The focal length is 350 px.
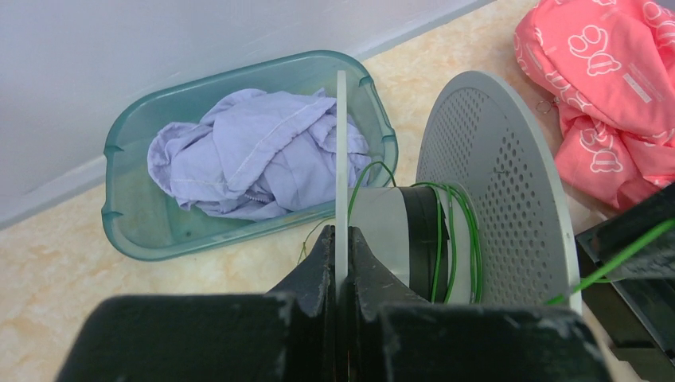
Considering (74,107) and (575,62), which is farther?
(74,107)

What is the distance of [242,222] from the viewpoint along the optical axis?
1.550 ft

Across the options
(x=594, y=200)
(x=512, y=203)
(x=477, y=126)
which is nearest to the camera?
(x=512, y=203)

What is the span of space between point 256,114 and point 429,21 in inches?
15.36

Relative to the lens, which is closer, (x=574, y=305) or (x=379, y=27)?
(x=574, y=305)

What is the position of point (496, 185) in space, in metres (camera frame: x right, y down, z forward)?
(0.061, -0.002, 0.136)

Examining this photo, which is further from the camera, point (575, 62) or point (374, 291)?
point (575, 62)

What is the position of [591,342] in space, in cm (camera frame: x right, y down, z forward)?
(2.3, 1.4, 3.2)

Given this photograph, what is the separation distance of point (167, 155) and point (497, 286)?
449 millimetres

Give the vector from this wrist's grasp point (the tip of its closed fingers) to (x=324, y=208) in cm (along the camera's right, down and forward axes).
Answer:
(-2.1, 0.0, 23.8)

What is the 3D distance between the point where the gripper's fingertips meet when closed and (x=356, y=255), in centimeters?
4.0

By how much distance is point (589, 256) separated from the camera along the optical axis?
349mm

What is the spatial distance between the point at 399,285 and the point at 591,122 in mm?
477

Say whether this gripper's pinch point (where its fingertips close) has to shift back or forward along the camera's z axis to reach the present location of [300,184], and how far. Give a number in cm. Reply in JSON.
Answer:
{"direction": "forward", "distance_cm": 29.0}

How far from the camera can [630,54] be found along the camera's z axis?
393 mm

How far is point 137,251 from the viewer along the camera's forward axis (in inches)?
15.14

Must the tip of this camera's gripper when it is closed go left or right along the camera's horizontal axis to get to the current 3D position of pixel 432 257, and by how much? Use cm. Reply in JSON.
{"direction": "right", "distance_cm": 3.9}

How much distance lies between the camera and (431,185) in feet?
0.588

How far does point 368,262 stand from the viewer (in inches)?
4.02

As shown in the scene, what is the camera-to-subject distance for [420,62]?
1.910 feet

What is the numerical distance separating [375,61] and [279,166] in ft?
0.928

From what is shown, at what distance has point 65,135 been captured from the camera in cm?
48.1

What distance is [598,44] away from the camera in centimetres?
41.4

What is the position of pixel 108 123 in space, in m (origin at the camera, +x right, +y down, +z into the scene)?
(-0.346, -0.099, 0.502)

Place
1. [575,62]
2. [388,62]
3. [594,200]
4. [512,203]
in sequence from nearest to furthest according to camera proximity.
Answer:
[512,203]
[575,62]
[594,200]
[388,62]

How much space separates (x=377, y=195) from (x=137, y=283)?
0.423 m

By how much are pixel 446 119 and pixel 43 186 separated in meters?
0.619
